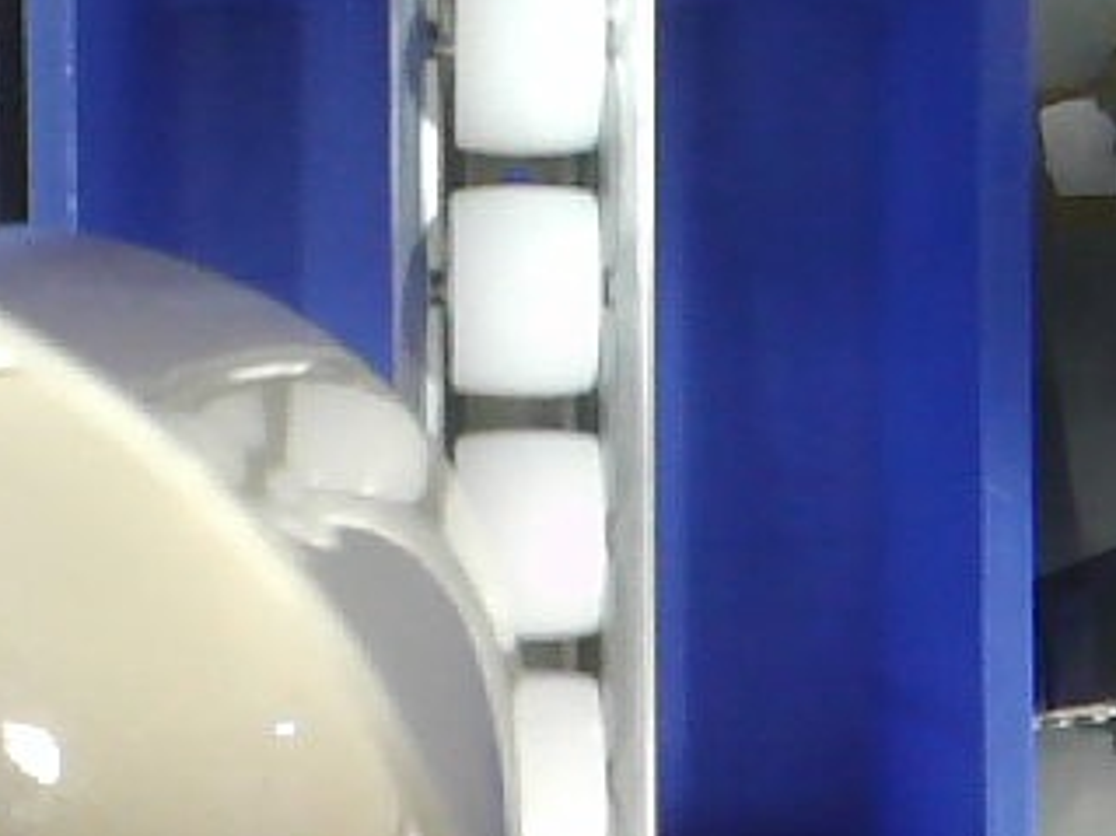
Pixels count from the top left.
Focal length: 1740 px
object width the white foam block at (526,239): 2 cm.
